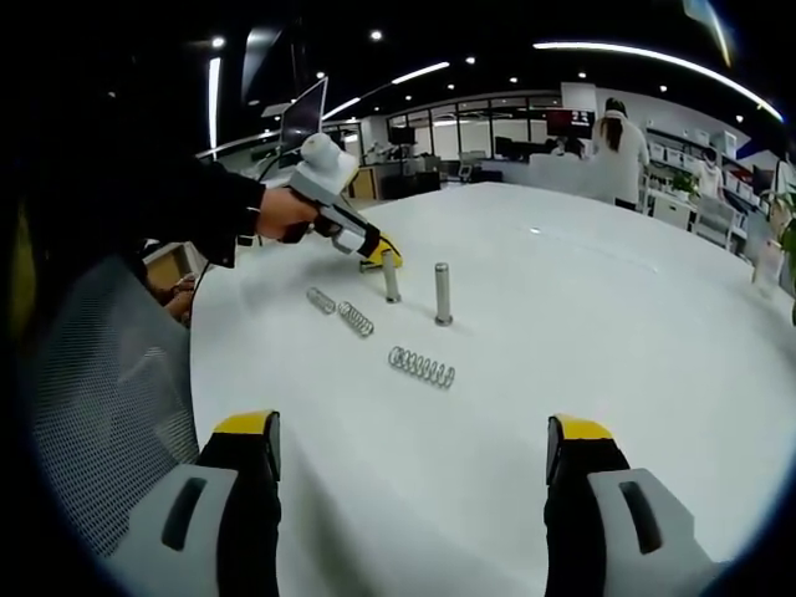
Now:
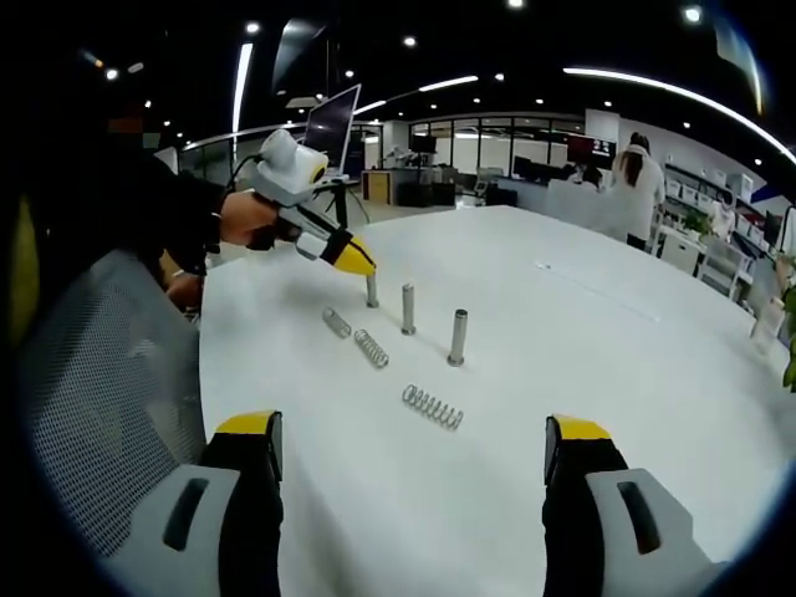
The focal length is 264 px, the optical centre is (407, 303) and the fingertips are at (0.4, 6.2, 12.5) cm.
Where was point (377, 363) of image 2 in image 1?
[362, 332]
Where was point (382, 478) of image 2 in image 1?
[372, 446]
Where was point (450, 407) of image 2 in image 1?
[440, 364]
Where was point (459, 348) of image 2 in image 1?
[445, 307]
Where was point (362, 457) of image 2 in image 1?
[351, 426]
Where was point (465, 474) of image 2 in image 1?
[462, 434]
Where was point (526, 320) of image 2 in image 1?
[516, 278]
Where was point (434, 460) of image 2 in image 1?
[427, 422]
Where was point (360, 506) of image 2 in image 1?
[353, 481]
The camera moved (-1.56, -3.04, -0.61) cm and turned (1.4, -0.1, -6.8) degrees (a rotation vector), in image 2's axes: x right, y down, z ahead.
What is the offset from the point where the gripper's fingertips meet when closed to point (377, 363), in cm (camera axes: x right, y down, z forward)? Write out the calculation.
In image 1: (362, 332)
Lens distortion: small
With the camera's turn undone = (362, 332) rotated by (-1.4, 0.1, 6.8) degrees = (359, 333)
Shift in y = 333 - 363 = -30 px
Pixels from centre = 333 - 303 = 30 px
Depth = (focal length * move down - pixels from centre * move ahead) / shift = (264 * (-3.04) - 30 * (-0.61)) / (-30) = (-802.56 - (-18.3)) / (-30) = -784.26 / (-30) = 26.1 cm
Right of the camera = (x - centre x) * depth / focal length = (377 - 407) * 26.1 / 264 = -3.0 cm
Down from the camera = (y - centre y) * depth / focal length = (363 - 303) * 26.1 / 264 = 5.9 cm
Offset = (right, down, depth) - fingertips = (-3.0, 5.9, 26.1) - (0.4, 6.2, 12.5) = (-3.4, -0.3, 13.6) cm
Would closing now pinch that exact spot? no
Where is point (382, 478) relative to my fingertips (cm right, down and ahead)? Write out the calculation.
In image 1: (372, 446)
Lens distortion: too large to triangulate
Depth by eye ~ 15.3 cm
Right of the camera ~ -1.7 cm
Down from the camera ~ 12.1 cm
Offset = (right, down, depth) - fingertips = (-1.7, 12.1, 15.3) - (0.4, 6.2, 12.5) = (-2.1, 5.9, 2.8) cm
Would closing now pinch that exact spot? no
